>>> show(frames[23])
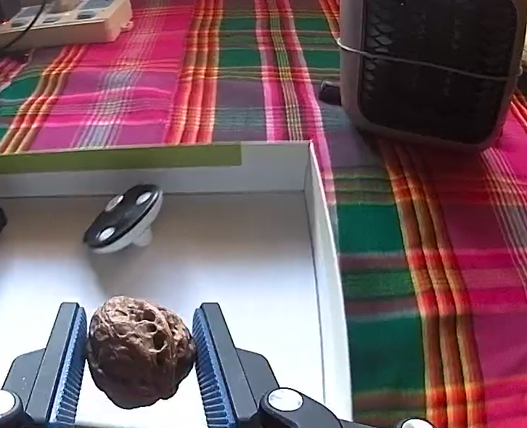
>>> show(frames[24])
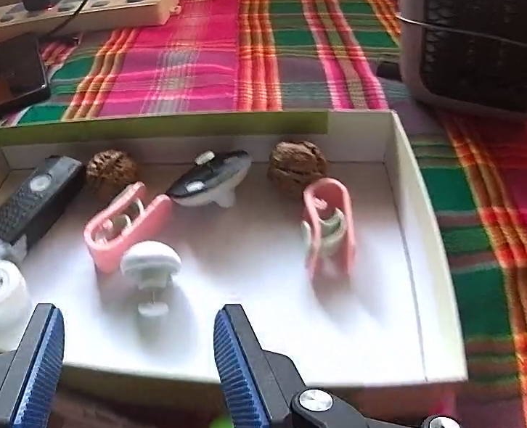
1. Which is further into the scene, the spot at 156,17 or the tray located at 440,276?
spot at 156,17
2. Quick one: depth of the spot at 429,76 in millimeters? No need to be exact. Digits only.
276
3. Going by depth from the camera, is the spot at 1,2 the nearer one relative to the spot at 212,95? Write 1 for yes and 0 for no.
0
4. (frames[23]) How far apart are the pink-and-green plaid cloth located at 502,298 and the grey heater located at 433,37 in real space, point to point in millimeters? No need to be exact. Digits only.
146
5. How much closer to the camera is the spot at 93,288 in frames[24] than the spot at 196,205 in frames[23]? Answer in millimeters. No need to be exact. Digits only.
49
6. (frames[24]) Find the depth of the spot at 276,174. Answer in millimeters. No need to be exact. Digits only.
228
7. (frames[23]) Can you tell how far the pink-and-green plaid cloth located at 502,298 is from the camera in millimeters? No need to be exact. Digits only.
212
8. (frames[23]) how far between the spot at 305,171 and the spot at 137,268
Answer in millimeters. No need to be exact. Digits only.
103
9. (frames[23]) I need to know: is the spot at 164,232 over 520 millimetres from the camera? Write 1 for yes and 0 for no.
0
